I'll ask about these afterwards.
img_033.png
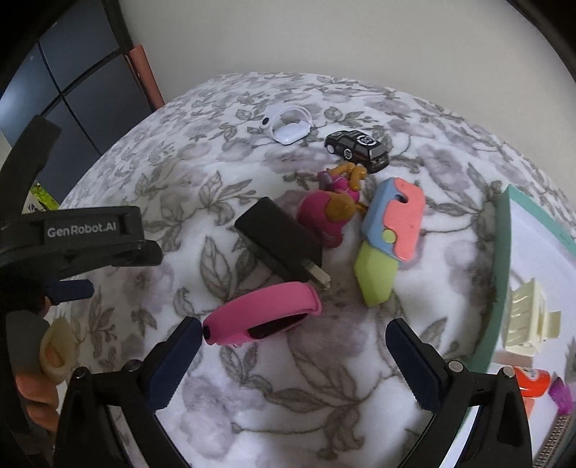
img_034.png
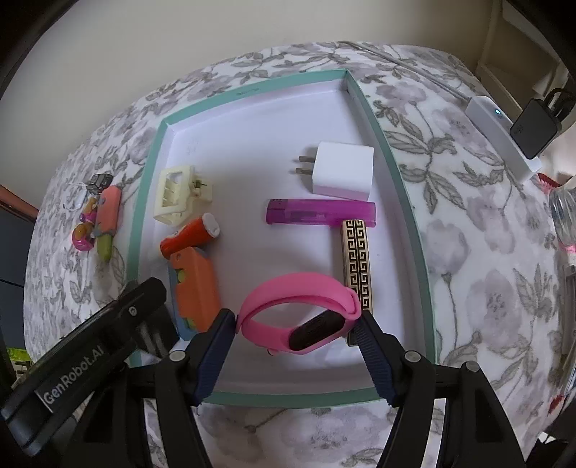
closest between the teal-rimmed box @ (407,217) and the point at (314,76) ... teal-rimmed box @ (407,217)
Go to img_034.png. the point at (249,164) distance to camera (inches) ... 7.5
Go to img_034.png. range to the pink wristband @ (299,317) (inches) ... 5.9
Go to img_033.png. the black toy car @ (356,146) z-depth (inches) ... 7.2
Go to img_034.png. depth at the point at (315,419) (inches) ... 5.1
